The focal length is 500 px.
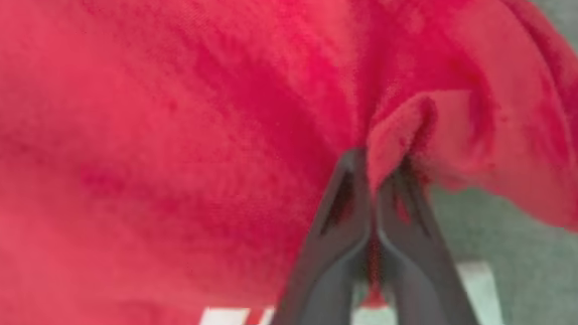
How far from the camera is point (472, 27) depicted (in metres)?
0.10

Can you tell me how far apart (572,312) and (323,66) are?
0.303 feet

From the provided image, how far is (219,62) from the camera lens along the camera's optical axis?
4.78 inches

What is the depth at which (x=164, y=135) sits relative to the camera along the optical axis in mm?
130

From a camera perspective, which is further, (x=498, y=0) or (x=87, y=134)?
(x=87, y=134)

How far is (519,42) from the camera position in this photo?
94 mm

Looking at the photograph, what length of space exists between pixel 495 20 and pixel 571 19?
0.85 inches

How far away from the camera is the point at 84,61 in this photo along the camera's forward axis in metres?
0.13

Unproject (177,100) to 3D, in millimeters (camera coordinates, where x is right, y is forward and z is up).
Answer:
(-27, 126, 16)

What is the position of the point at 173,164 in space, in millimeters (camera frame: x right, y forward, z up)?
(-29, 131, 0)

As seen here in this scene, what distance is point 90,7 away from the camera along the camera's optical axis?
0.13m

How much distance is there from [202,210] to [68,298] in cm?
5.7

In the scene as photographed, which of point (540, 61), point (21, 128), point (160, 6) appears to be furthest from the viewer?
point (21, 128)

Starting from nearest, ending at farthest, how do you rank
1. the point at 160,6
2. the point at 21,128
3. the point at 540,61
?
the point at 540,61, the point at 160,6, the point at 21,128

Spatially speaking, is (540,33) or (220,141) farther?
(220,141)

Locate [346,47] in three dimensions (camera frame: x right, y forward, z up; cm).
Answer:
(1.3, 10.8, 2.6)

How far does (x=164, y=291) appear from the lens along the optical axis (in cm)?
14.0

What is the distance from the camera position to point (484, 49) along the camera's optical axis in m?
0.10

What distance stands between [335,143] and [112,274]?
72 mm

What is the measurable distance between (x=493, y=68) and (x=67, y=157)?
0.11m

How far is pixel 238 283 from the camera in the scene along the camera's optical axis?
13.0cm

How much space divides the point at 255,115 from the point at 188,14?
0.096ft
